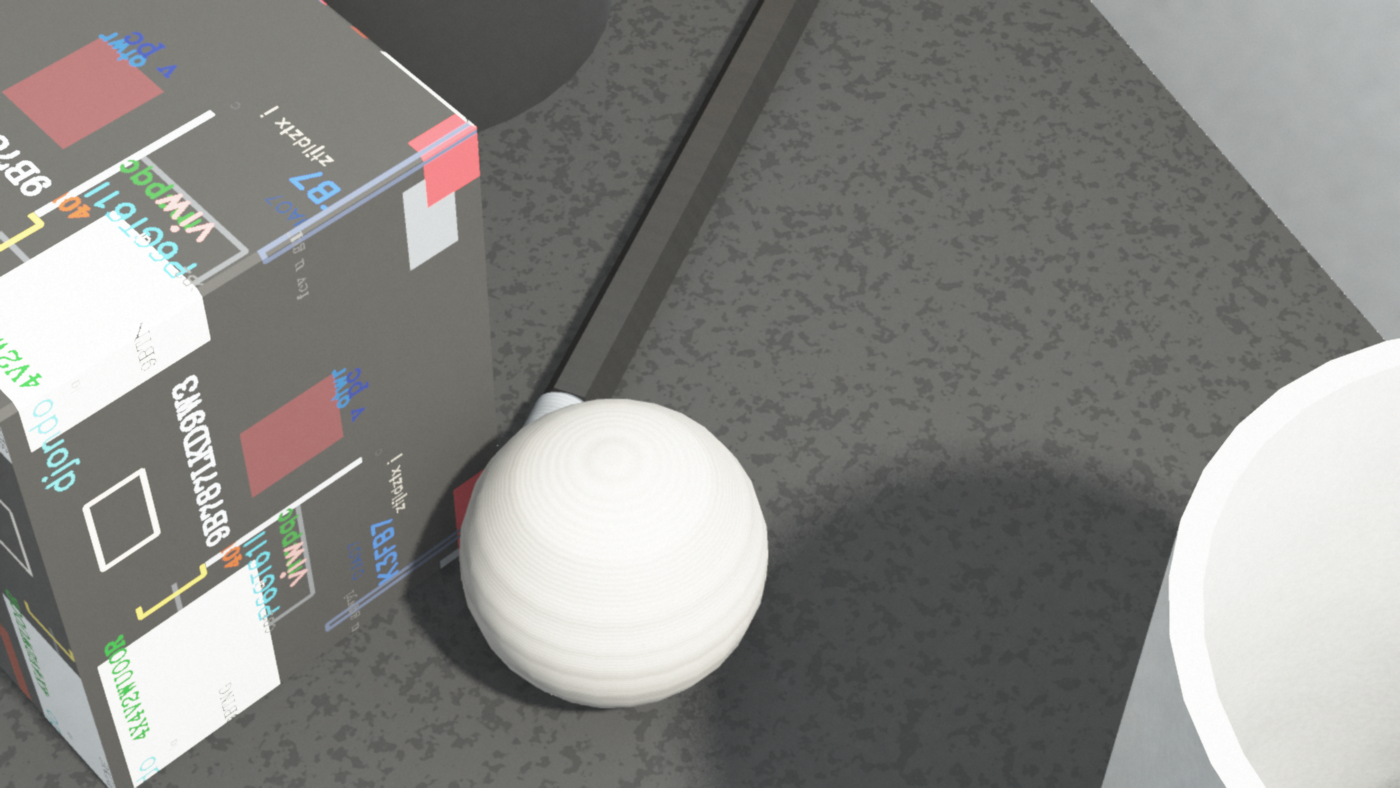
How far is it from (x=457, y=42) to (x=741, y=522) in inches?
4.21

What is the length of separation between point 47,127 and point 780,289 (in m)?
0.128

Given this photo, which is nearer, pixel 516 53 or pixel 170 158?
pixel 170 158

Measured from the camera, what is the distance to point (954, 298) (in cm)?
37.5

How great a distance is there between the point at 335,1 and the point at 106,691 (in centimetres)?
11.7

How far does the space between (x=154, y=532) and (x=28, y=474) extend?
0.025 m

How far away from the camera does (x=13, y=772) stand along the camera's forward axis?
32.0 cm

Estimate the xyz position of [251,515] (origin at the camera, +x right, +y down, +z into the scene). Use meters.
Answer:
(-0.054, 0.015, 0.300)

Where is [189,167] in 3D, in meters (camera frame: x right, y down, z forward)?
(-0.058, -0.026, 0.279)

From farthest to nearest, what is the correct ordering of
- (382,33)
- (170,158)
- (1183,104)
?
(1183,104)
(382,33)
(170,158)

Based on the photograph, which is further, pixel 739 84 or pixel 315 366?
pixel 739 84

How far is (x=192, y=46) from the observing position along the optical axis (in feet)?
0.955

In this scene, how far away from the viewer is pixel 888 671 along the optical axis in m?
0.333

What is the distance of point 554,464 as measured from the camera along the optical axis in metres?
0.305

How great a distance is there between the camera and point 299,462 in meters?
0.300

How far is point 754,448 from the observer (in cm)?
35.6

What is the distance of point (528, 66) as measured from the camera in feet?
1.284

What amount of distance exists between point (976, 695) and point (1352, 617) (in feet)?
0.222

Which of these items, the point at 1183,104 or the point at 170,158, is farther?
the point at 1183,104

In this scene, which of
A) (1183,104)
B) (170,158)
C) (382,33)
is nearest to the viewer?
(170,158)

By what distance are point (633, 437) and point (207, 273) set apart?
62 millimetres

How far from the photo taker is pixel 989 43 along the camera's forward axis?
411 millimetres

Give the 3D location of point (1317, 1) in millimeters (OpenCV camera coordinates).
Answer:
(89, -57, 358)
